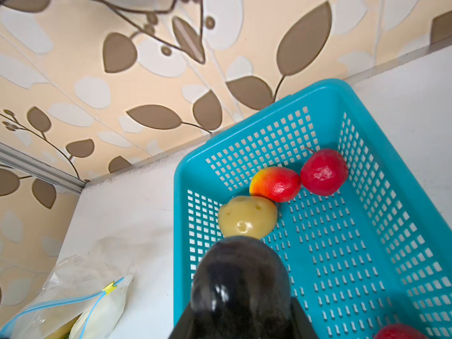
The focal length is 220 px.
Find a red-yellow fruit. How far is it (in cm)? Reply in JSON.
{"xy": [276, 181], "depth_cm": 31.6}
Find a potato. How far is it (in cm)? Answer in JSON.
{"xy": [248, 216], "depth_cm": 30.9}
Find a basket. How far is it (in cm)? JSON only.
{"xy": [379, 265], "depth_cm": 25.8}
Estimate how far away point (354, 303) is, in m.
0.255
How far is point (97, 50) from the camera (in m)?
0.368
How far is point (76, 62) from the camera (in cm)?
38.5
